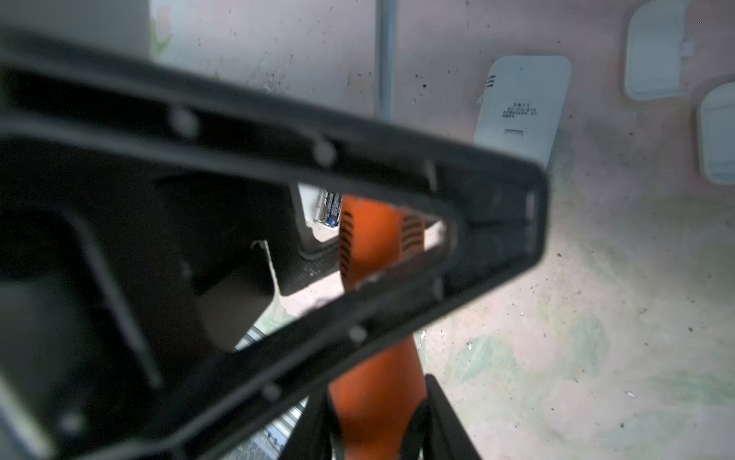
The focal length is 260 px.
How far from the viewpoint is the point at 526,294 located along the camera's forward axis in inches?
8.28

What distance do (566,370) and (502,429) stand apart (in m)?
0.073

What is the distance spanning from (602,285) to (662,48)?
0.498 feet

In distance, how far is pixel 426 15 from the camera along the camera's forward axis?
22.6cm

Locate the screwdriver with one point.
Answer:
(373, 239)

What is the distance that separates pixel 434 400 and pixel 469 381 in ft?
0.596

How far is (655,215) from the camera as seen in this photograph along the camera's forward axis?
0.177 m

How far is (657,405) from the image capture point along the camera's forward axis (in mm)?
183

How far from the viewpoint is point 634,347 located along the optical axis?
18.6 cm

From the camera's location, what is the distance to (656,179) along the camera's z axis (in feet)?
0.574

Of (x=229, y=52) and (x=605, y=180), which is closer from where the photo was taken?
(x=605, y=180)

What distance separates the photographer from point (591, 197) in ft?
0.622

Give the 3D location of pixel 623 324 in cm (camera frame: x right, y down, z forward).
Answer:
(18.0, 5.6, 18.7)

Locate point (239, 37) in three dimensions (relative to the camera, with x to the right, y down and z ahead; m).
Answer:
(-0.164, -0.231, 0.314)

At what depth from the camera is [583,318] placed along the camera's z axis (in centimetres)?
19.6

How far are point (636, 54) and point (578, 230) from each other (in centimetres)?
11.4

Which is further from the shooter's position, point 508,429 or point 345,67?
point 345,67

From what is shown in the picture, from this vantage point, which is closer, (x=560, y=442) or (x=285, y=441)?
(x=560, y=442)
